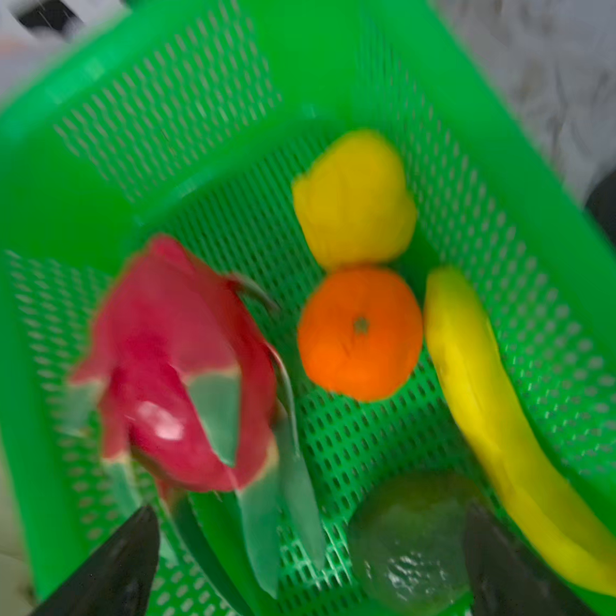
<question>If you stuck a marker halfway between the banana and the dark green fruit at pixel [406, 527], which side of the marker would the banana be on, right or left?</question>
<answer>Right.</answer>
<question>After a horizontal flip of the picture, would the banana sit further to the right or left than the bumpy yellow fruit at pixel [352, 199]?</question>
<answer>Left.</answer>
